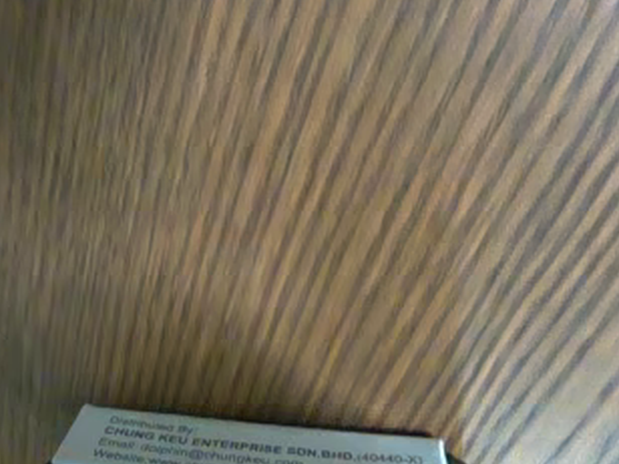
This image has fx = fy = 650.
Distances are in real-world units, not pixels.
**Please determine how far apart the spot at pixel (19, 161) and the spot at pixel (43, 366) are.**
My estimate is 3.3 cm.

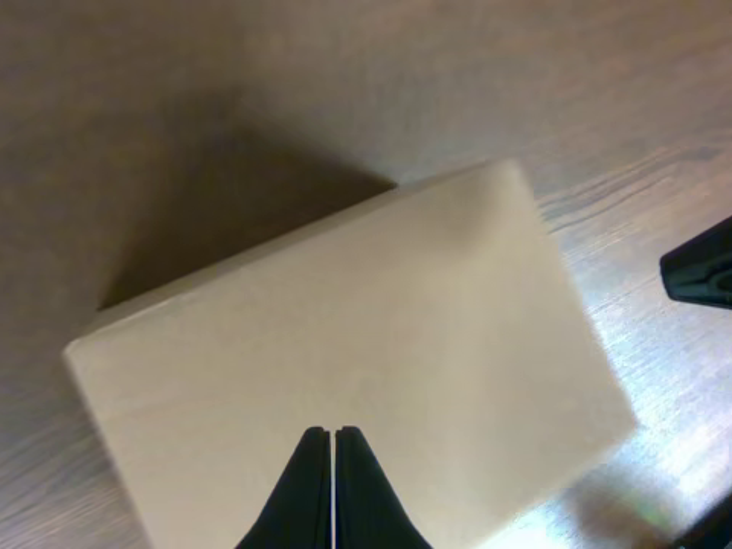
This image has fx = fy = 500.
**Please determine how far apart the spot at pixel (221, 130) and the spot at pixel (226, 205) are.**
My estimate is 4.1 cm.

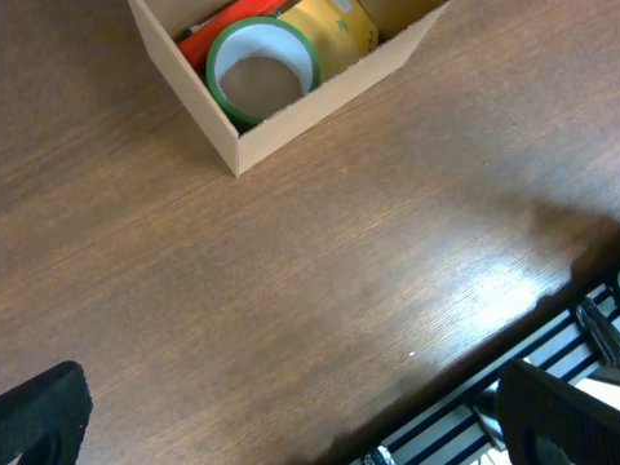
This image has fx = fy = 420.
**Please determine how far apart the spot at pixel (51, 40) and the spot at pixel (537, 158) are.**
My estimate is 46.1 cm.

